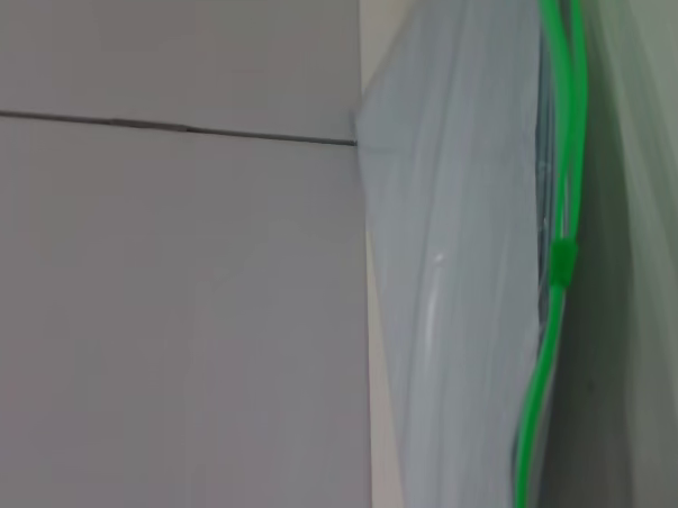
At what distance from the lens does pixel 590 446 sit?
0.224 m

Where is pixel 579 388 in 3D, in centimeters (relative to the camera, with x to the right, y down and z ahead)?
(8.0, 4.5, 23.1)

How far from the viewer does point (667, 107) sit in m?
0.197

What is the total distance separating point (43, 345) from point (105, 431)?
57 millimetres

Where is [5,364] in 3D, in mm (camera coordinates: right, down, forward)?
(-175, 58, 362)

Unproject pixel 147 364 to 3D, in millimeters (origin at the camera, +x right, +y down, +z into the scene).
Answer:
(-106, 62, 381)

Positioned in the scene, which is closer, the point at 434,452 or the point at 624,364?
the point at 624,364

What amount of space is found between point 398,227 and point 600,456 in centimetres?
19.0

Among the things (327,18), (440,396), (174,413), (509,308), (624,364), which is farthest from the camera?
(327,18)

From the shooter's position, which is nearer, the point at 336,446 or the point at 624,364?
the point at 624,364

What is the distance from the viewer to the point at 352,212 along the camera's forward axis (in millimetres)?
431

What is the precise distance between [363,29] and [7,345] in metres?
0.286

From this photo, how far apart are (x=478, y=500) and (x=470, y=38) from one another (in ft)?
0.662

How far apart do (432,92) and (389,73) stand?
64mm

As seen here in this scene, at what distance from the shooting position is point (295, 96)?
0.429 m

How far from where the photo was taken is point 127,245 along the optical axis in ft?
1.274

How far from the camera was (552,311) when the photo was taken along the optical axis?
23.5 cm

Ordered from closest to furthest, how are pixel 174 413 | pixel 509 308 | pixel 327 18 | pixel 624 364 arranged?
pixel 624 364 → pixel 509 308 → pixel 174 413 → pixel 327 18

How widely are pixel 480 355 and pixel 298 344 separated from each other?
0.468 ft

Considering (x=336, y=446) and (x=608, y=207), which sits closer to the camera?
(x=608, y=207)

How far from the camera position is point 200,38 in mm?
419

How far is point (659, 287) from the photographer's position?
19.7 centimetres

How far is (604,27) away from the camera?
0.735 ft
